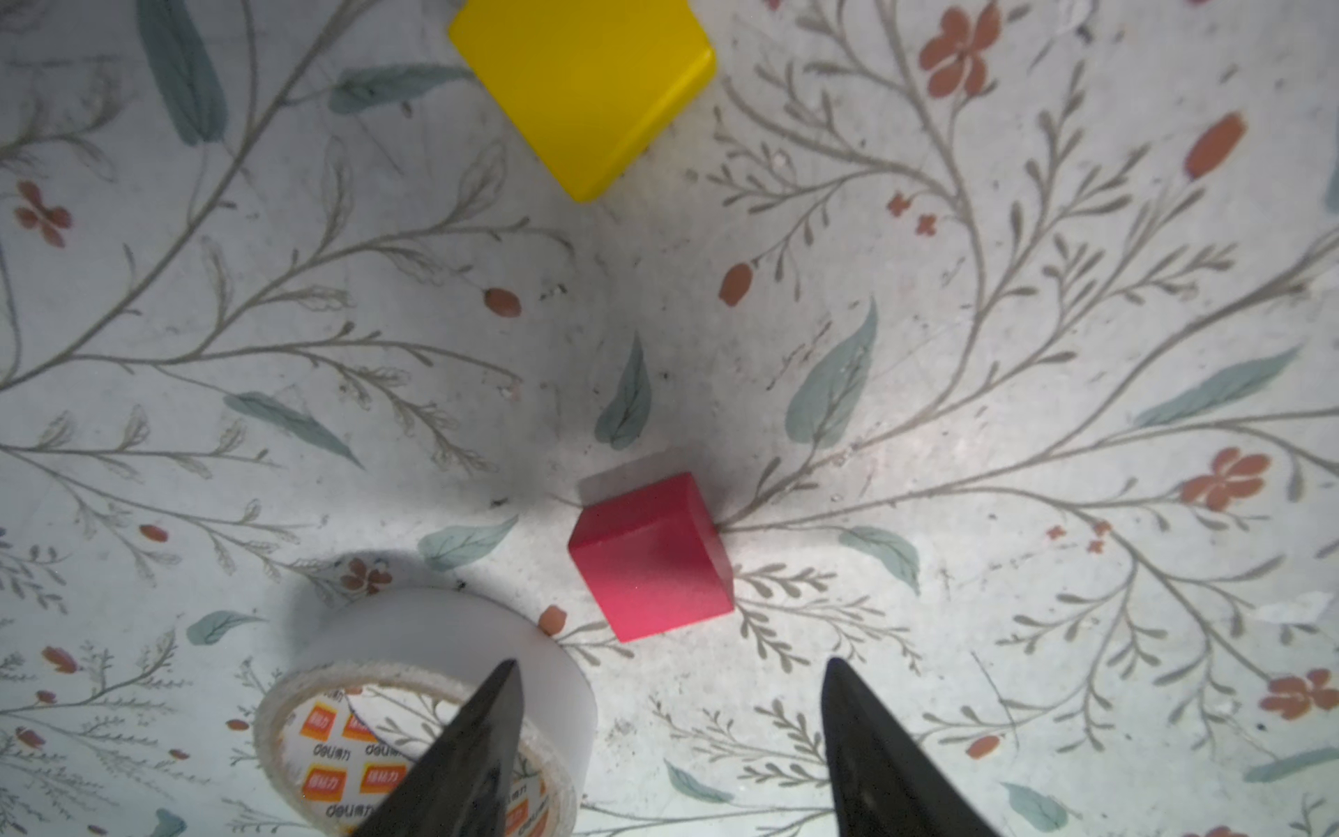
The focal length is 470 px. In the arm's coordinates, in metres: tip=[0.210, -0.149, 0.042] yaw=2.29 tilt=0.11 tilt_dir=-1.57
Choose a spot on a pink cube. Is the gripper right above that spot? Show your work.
Pink cube: at (653, 559)
Going straight down, the gripper lands at: (673, 617)
Offset right in the image: about -0.005 m
Offset up in the image: about 0.016 m
Image right, in the arm's axes = (cos(yaw), sin(yaw)) = (cos(2.29), sin(2.29)) = (-0.659, 0.752)
Image up, in the arm's axes = (-sin(yaw), cos(yaw)) = (-0.752, -0.659)
Move = offset right * image right + offset up * image up = -0.005 * (-0.659, 0.752) + 0.016 * (-0.752, -0.659) = (-0.009, -0.014) m
Goal = tip + move = (0.210, -0.149) + (-0.009, -0.014) = (0.201, -0.163) m
Length of the move = sqrt((-0.009)^2 + (-0.014)^2) = 0.017 m
Lined up (within 0.02 m)? 0.017 < 0.02, so yes
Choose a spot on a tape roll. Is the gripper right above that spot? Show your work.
Tape roll: at (406, 653)
Going straight down, the gripper lands at: (673, 617)
Offset right in the image: about -0.066 m
Offset up in the image: about -0.011 m
Image right, in the arm's axes = (cos(yaw), sin(yaw)) = (cos(2.29), sin(2.29)) = (-0.659, 0.752)
Image up, in the arm's axes = (-sin(yaw), cos(yaw)) = (-0.752, -0.659)
Move = offset right * image right + offset up * image up = -0.066 * (-0.659, 0.752) + (-0.011) * (-0.752, -0.659) = (0.052, -0.042) m
Goal = tip + move = (0.210, -0.149) + (0.052, -0.042) = (0.262, -0.191) m
Length of the move = sqrt(0.052^2 + (-0.042)^2) = 0.067 m
Lined up (within 0.02 m)? 0.067 >= 0.02, so no
